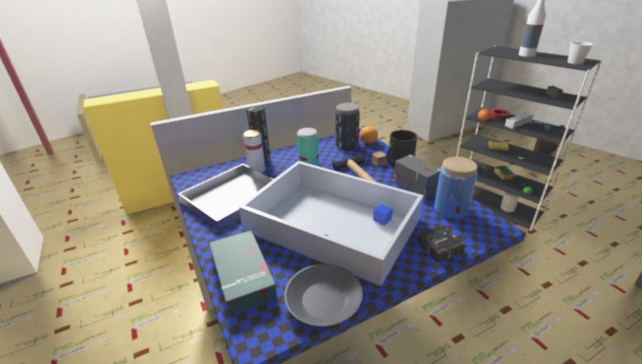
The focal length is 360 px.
The distance from the tray at pixel column 224, row 195 to the mug at pixel column 400, row 146 is 556 mm.
In the depth comparison of the block at pixel column 382, row 215 and the mug at pixel column 400, row 146, the closer one is the block.
Between the tray at pixel column 224, row 195 and the surface at column 374, row 244, the object deeper in the scene is the tray at pixel column 224, row 195.
Looking through the camera, the box at pixel column 416, row 176 is about 1006 mm away.
Straight-line distance, the box at pixel column 416, row 176 to the surface at column 374, row 244: 263 mm.
Between the block at pixel column 382, row 215 and the surface at column 335, row 167, the distance is 304 mm.
The surface at column 320, row 168 is at a depth of 1031 mm.
